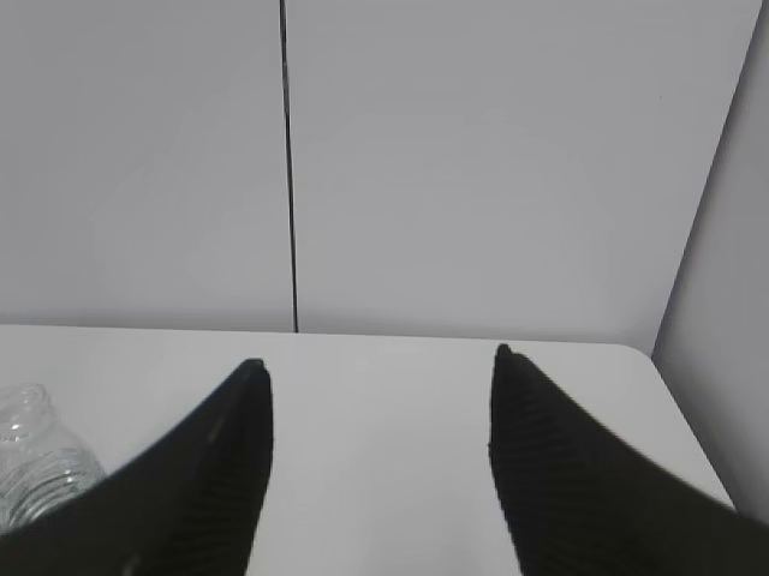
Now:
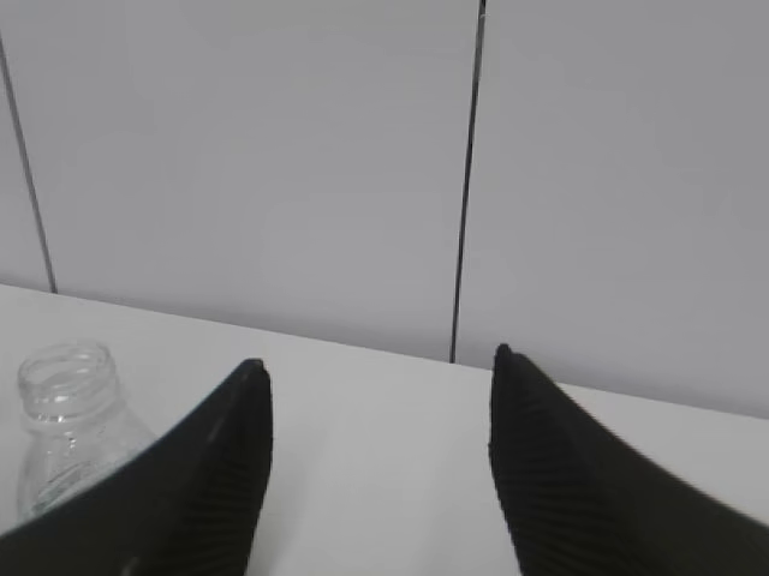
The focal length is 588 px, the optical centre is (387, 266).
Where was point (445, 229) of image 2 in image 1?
[277, 225]
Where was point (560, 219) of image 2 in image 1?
[365, 210]
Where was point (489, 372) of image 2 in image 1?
[326, 333]
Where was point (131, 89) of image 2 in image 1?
out of view
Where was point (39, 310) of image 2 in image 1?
out of view
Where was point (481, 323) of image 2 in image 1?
[316, 295]
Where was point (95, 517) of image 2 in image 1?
on the gripper
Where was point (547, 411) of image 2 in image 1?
on the gripper
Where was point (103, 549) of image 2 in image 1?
on the gripper
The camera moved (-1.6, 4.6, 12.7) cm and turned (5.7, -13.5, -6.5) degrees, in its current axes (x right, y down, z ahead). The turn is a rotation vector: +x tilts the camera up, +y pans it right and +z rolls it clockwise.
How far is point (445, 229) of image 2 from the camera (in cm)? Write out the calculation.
In image 1: (277, 225)
Lens distortion: small
Without the rotation = (277, 225) rotated by (-5.7, 13.5, 6.5) degrees = (419, 280)
Shift in y = 280 - 229 = 51 px
Pixels from centre = 280 - 266 = 14 px
Depth = (focal length · move down - pixels from centre · move ahead) / shift = (588 · 4.6 - 14 · 12.7) / 51 = (2704.8 - 177.8) / 51 = 2527 / 51 = 49.5 cm
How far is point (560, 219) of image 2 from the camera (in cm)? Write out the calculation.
In image 1: (365, 210)
Lens distortion: small
Without the rotation = (365, 210) rotated by (-5.7, 13.5, 6.5) degrees = (508, 274)
Shift in y = 274 - 219 = 55 px
Pixels from centre = 274 - 266 = 8 px
Depth = (focal length · move down - pixels from centre · move ahead) / shift = (588 · 4.6 - 8 · 12.7) / 55 = (2704.8 - 101.6) / 55 = 2603.2 / 55 = 47.3 cm
